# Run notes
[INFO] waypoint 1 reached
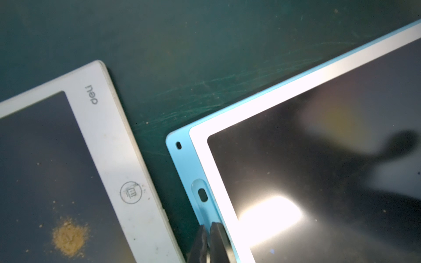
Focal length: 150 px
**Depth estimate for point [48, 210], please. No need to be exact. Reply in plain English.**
About 9 centimeters from the camera.

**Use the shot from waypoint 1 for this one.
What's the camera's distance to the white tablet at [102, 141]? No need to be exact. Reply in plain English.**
Roughly 9 centimeters from the viewpoint.

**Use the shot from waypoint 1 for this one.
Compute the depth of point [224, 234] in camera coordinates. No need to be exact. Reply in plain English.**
About 9 centimeters from the camera.

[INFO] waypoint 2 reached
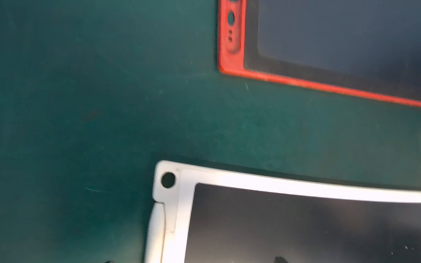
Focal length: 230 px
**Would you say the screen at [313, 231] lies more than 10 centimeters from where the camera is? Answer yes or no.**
Yes

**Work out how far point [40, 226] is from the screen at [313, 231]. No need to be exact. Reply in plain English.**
That's roughly 16 centimeters.

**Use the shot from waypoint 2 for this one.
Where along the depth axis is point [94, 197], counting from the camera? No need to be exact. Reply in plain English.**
Looks like 11 centimeters.

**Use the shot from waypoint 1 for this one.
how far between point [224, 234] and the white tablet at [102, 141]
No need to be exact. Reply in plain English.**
My estimate is 9 centimeters.

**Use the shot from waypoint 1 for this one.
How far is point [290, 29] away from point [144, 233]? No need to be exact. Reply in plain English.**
My estimate is 16 centimeters.

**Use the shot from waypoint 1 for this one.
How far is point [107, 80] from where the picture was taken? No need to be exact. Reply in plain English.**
9 centimeters from the camera.

